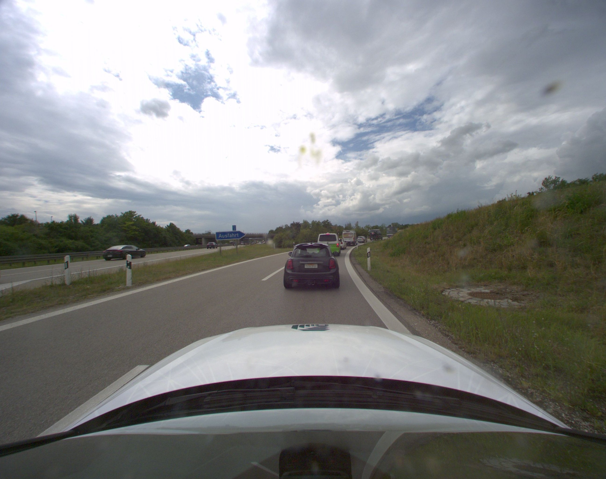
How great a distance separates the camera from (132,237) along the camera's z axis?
67.4 metres

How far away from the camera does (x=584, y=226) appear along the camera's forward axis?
636 centimetres

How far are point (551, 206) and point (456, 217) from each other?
23.2ft

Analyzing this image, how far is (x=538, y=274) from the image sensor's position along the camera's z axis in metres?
5.94

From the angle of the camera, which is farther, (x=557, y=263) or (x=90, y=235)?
(x=90, y=235)

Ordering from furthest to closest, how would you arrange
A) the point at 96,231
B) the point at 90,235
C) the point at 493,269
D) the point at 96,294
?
the point at 96,231 > the point at 90,235 > the point at 493,269 > the point at 96,294

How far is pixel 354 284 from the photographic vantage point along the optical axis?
7326mm

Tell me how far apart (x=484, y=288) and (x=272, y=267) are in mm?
9225

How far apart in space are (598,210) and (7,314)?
1533 centimetres

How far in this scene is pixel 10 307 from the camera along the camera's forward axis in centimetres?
557

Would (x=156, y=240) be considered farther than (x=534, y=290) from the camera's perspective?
Yes

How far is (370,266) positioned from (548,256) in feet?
20.8

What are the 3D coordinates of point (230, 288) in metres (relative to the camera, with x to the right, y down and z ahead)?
(-2.33, 1.54, 7.30)

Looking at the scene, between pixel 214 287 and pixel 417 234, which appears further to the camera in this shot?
pixel 417 234

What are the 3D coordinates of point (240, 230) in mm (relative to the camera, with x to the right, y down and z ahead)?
(-7400, -990, 26836)

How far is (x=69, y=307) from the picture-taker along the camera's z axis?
5.42m

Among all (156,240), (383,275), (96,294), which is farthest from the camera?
(156,240)

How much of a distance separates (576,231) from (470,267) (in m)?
2.80

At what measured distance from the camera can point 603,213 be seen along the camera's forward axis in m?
6.36

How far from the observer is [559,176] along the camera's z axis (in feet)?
144

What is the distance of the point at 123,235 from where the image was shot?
62812 millimetres

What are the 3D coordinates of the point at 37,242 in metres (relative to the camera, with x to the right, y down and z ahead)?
(-45.11, 0.51, 39.46)

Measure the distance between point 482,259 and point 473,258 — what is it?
799 millimetres
